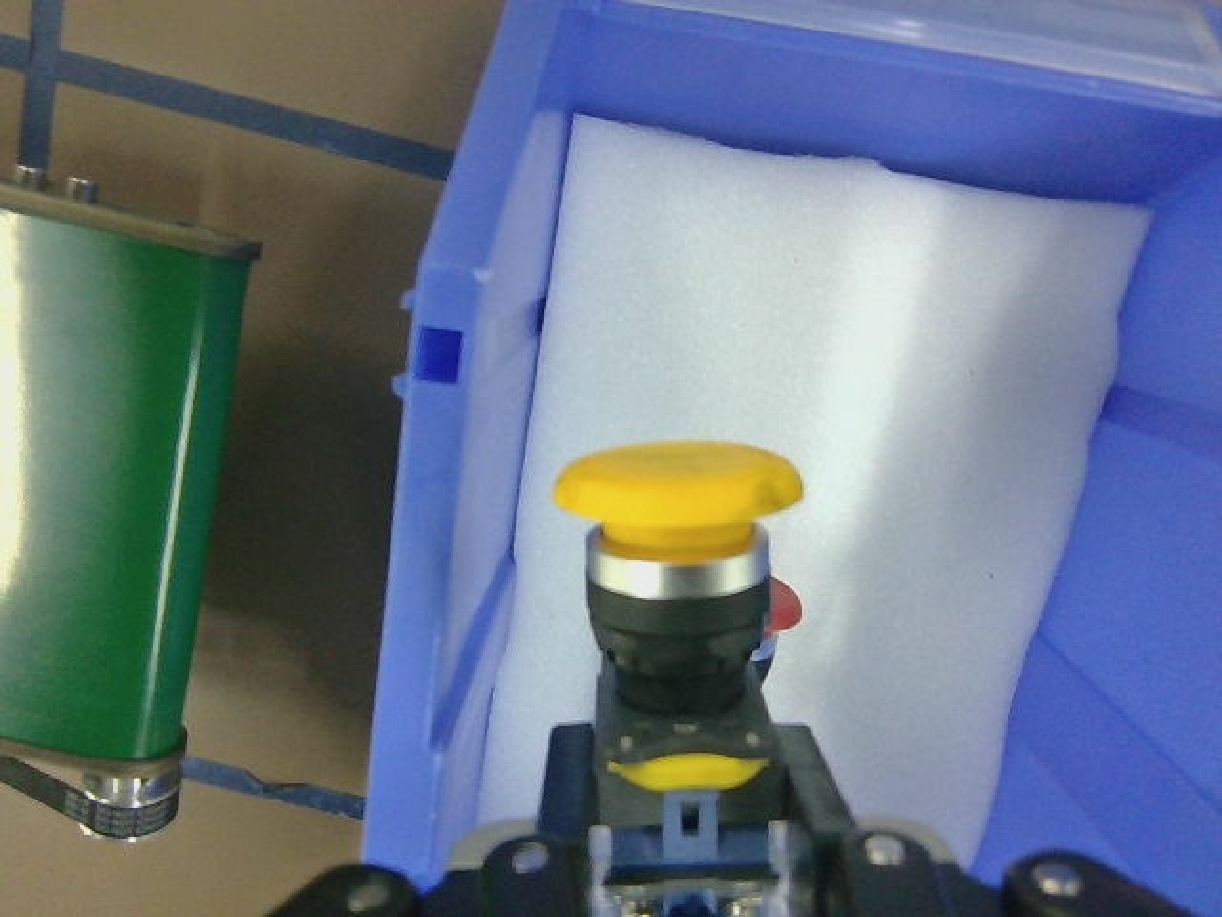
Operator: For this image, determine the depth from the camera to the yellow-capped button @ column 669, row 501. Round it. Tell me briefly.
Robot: Roughly 0.14 meters.
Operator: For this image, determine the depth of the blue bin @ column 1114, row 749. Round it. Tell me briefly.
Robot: Roughly 0.25 meters.
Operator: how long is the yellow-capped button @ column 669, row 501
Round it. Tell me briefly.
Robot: Estimated 0.04 meters.
